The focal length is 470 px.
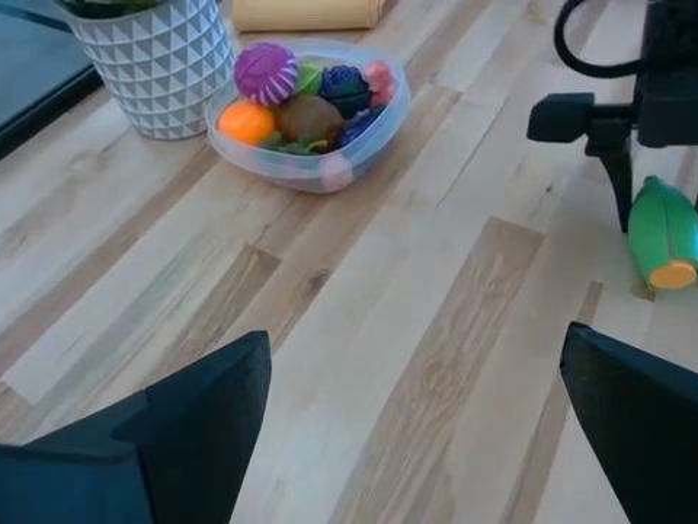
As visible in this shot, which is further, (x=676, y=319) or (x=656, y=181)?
(x=656, y=181)

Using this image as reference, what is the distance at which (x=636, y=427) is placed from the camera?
78 mm

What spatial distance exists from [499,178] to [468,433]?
0.23 meters

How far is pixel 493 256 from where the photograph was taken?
1.197 feet

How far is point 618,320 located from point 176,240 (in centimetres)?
35.8

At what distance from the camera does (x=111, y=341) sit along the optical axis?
36.6cm

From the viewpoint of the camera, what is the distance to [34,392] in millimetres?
349

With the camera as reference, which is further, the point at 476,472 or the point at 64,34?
the point at 64,34

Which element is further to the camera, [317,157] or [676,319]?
[317,157]

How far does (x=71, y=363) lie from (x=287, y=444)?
0.18 metres

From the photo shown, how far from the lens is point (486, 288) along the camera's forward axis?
0.35 m

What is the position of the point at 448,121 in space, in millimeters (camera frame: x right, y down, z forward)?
(100, -140, 466)

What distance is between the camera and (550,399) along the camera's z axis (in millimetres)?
296

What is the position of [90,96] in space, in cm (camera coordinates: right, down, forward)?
(-30.6, -19.6, 57.0)

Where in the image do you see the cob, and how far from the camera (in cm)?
[665,232], 31.2 cm

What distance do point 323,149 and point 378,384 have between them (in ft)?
0.69

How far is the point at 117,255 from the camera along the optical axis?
0.42 metres

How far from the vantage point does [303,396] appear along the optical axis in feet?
1.05
